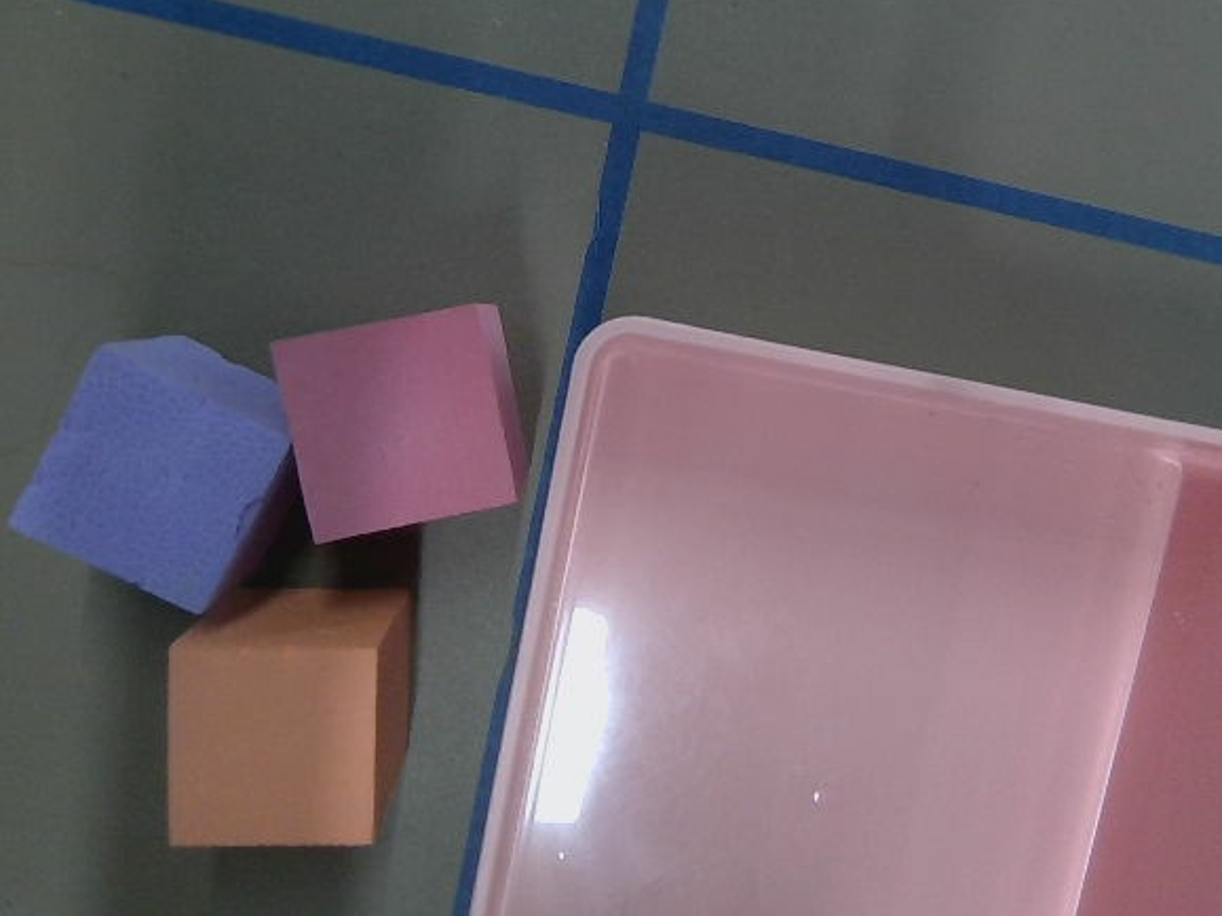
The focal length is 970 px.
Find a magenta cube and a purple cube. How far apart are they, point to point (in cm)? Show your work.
Magenta cube: at (402, 408), depth ~ 27.8 cm
Purple cube: at (161, 484), depth ~ 27.7 cm
Offset across the image ~ 7.2 cm
Depth offset = 27.8 - 27.7 = 0.1 cm
Total distance = sqrt(offset across the image**2 + depth offset**2) = sqrt(7.2**2 + 0.1**2) = 7.2 cm
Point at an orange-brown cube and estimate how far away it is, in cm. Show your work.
Pixel: (288, 682)
Edges: (290, 589), (290, 843)
Size in pixels = 843 - 589 = 254 px
Real size ~ 8.0 cm
Distance from the camera = focal length * real size / size in pixels = 970 * 8.0 / 254 = 30.6 cm
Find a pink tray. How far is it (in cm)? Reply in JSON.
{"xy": [889, 640], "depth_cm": 36.0}
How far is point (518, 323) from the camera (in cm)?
33.7
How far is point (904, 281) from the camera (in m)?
0.349
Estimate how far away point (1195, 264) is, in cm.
35.9
